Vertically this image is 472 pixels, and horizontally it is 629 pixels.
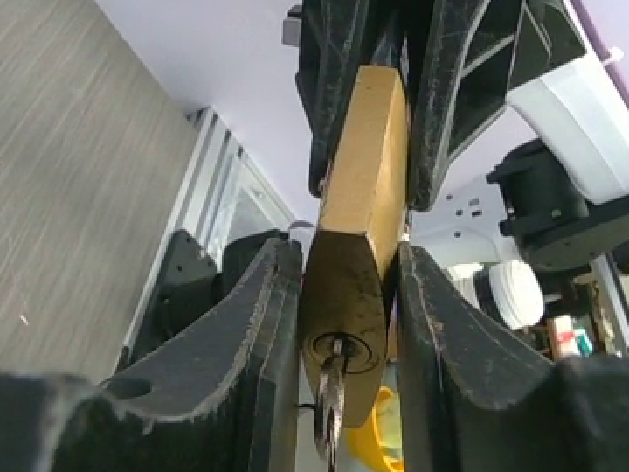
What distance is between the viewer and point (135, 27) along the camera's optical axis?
80.2 centimetres

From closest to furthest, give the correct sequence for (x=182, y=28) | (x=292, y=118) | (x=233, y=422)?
1. (x=233, y=422)
2. (x=182, y=28)
3. (x=292, y=118)

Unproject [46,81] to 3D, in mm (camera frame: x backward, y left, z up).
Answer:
(-628, 243, 141)

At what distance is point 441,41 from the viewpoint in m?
0.171

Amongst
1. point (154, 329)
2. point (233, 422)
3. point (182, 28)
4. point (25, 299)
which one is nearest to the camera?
point (233, 422)

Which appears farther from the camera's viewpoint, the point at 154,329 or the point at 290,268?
the point at 154,329

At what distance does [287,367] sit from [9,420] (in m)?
0.085

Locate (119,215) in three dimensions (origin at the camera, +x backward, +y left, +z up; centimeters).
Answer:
(-66.8, 18.4, 2.0)

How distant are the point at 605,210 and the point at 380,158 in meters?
0.394

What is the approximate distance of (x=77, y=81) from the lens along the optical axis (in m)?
0.669

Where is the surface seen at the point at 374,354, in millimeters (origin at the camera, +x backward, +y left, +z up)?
(-141, -12, -24)

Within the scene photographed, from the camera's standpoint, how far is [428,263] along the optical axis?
0.124m

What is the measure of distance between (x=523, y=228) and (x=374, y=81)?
0.385 m

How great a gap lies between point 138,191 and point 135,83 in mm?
136

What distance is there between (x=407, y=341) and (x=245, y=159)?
0.832 m

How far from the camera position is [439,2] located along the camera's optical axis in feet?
0.564

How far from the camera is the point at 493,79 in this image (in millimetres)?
212

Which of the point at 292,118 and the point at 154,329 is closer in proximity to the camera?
the point at 154,329

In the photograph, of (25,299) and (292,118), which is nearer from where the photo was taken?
(25,299)

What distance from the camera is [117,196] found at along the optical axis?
672 mm

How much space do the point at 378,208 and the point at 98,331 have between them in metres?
0.511

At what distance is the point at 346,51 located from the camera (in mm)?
179

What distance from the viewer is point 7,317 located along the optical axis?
520mm
